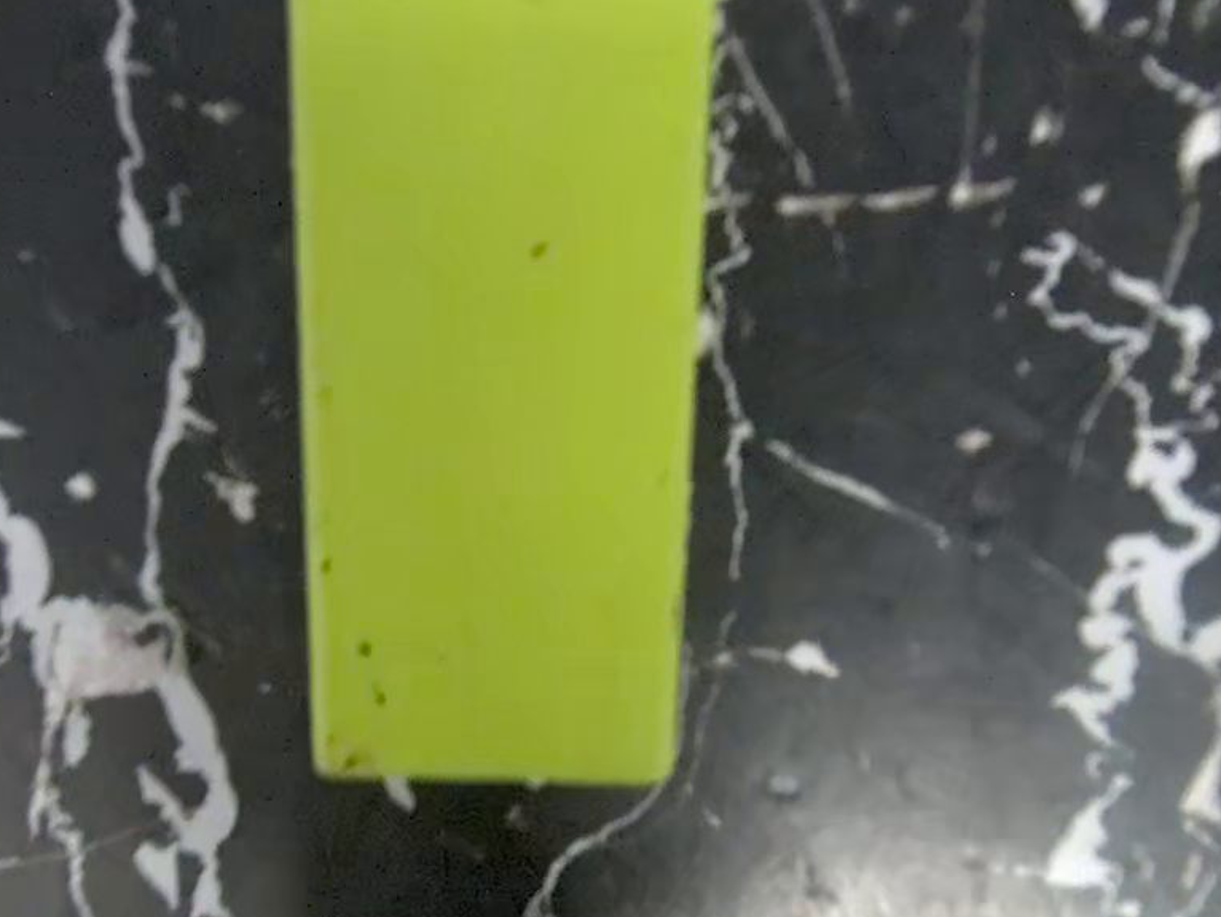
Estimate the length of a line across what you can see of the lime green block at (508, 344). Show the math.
Real size ≈ 2.9 cm
Endpoints: (300, 344), (695, 344)
Apparent size = 695 - 300 = 395 px
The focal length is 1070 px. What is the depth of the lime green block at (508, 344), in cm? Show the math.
Distance = focal length × real size / apparent size = 1070 × 2.9 / 395 = 7.9 cm
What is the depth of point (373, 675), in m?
0.086
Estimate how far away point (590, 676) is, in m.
0.085
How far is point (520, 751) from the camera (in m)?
0.087
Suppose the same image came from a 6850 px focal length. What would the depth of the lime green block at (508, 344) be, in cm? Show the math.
Distance = focal length × real size / apparent size = 6850 × 2.9 / 395 = 50.3 cm
